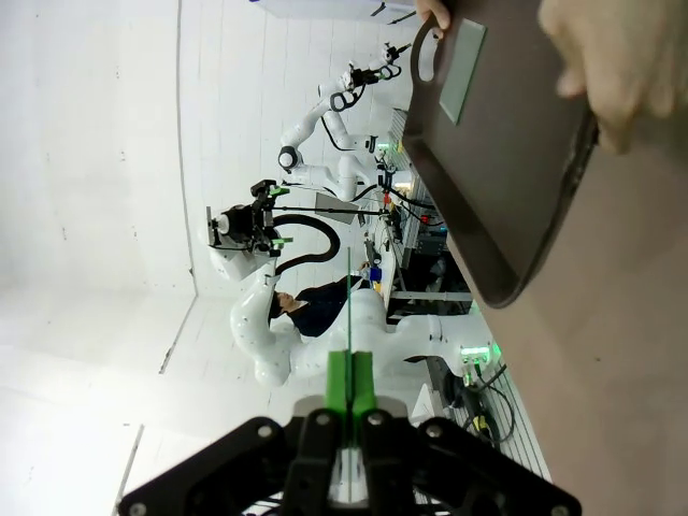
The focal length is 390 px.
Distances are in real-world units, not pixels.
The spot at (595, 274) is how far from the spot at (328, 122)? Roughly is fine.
About 2.1 m
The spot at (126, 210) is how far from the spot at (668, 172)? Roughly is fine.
About 3.7 m
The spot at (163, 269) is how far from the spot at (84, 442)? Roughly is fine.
About 1.9 m
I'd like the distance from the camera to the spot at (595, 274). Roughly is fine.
About 0.4 m
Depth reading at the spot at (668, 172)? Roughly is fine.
About 0.3 m
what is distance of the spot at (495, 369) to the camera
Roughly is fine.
About 0.9 m
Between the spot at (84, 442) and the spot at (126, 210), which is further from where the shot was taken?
The spot at (126, 210)
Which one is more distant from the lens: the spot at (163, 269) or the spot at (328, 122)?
The spot at (163, 269)
